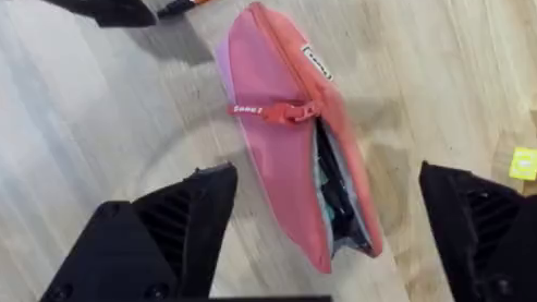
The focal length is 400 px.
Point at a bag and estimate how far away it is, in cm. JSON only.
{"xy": [289, 108], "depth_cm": 28.6}
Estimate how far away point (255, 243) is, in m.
0.392
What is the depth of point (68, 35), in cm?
33.7
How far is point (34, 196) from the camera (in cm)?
35.2
